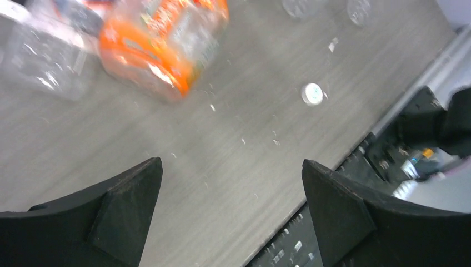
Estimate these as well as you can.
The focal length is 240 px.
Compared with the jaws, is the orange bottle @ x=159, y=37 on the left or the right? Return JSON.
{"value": "left"}
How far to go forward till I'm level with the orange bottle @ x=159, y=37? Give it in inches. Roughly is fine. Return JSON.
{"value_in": 6}
